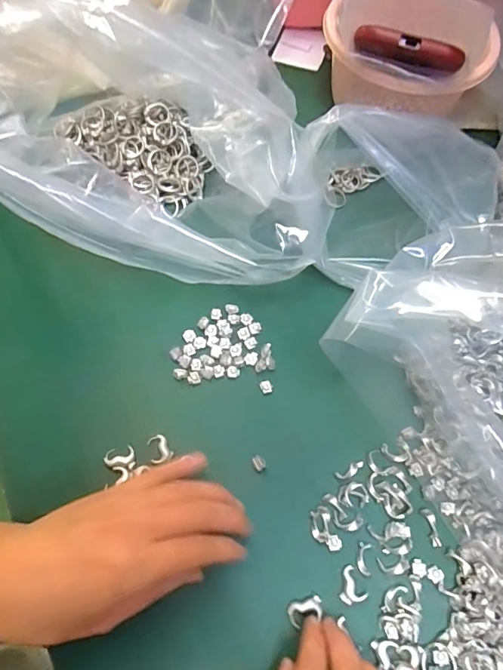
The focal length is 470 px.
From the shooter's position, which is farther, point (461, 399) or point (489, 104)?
point (489, 104)

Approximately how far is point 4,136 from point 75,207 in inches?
1.97

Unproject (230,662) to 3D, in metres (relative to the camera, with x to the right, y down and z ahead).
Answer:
(-0.012, 0.189, 0.273)

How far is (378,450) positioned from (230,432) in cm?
10.4

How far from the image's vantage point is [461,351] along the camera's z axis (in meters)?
0.33

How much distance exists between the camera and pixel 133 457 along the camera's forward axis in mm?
317

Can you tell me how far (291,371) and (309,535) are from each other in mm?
113

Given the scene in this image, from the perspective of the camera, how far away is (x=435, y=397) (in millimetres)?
326

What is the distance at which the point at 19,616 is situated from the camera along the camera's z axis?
0.23 m

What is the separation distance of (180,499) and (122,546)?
0.04 meters

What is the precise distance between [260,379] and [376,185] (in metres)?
0.22

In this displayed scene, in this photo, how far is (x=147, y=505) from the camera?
25.0cm

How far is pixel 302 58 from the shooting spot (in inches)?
19.94

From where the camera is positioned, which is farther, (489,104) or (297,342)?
(489,104)

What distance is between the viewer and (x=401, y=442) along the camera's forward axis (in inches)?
13.03

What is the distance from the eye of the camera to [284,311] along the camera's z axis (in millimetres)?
374

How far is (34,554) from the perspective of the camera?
9.26 inches

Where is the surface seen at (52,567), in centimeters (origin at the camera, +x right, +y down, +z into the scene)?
(-9.7, 11.4, 23.1)

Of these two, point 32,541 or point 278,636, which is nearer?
point 32,541

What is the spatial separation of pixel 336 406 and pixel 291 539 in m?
0.10

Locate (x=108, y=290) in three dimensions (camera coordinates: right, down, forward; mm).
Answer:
(-116, -36, 382)

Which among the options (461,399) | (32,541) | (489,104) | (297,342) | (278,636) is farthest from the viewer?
(489,104)

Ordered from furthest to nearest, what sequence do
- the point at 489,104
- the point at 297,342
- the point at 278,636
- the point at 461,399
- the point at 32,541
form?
the point at 489,104 > the point at 297,342 > the point at 461,399 > the point at 278,636 > the point at 32,541
